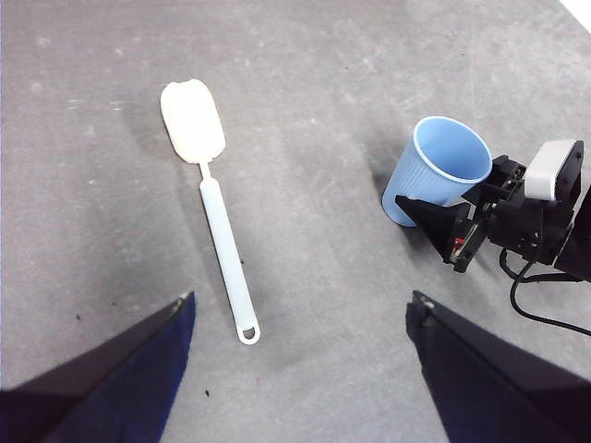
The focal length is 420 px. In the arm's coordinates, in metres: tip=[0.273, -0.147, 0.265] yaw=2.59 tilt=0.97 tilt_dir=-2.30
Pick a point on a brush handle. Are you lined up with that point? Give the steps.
Brush handle: at (245, 317)
Where the gripper would land, going straight down: (225, 426)
Offset right in the picture ≈ 0.007 m
Offset up in the picture ≈ 0.085 m
Picture right, in the arm's axes = (cos(yaw), sin(yaw)) = (cos(2.59), sin(2.59)) = (-0.852, 0.524)
Picture up, in the arm's axes = (-sin(yaw), cos(yaw)) = (-0.524, -0.852)
Move = offset right · picture right + offset up · picture up = 0.007 · (-0.852, 0.524) + 0.085 · (-0.524, -0.852) = (-0.051, -0.069) m
Target = tip + move = (0.273, -0.147) + (-0.051, -0.069) = (0.222, -0.216) m
Distance to move = √((-0.051)² + (-0.069)²) = 0.086 m
Lined up (within 0.02 m)? 0.086 ≥ 0.02, so no
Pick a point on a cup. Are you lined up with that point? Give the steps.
Cup: at (446, 159)
Where the gripper would land, going straight down: (225, 426)
Offset right in the picture ≈ 0.211 m
Offset up in the picture ≈ 0.264 m
Picture right, in the arm's axes = (cos(yaw), sin(yaw)) = (cos(2.59), sin(2.59)) = (-0.852, 0.524)
Picture up, in the arm's axes = (-sin(yaw), cos(yaw)) = (-0.524, -0.852)
Move = offset right · picture right + offset up · picture up = 0.211 · (-0.852, 0.524) + 0.264 · (-0.524, -0.852) = (-0.318, -0.114) m
Target = tip + move = (0.273, -0.147) + (-0.318, -0.114) = (-0.045, -0.261) m
Distance to move = √((-0.318)² + (-0.114)²) = 0.338 m
Lined up (within 0.02 m)? 0.338 ≥ 0.02, so no
